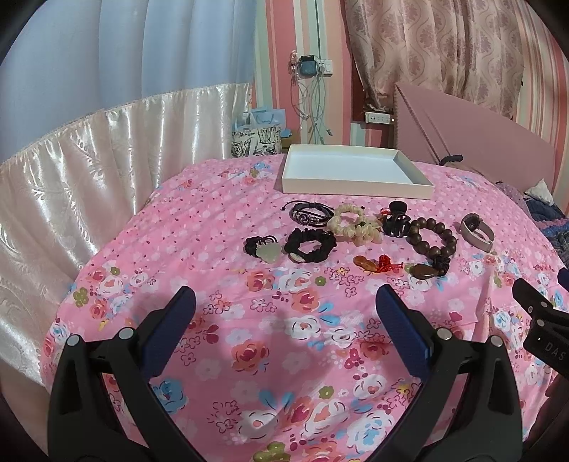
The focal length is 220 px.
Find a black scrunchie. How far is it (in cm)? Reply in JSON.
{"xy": [326, 239], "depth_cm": 30.3}
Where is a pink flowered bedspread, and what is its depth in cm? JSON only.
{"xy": [285, 364], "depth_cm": 17.3}
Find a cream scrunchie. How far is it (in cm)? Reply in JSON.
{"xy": [362, 231], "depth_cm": 29.3}
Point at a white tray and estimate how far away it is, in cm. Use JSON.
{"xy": [315, 169], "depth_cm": 52.9}
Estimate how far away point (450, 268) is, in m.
0.245
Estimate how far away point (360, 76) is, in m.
0.918
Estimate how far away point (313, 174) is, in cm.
50.4
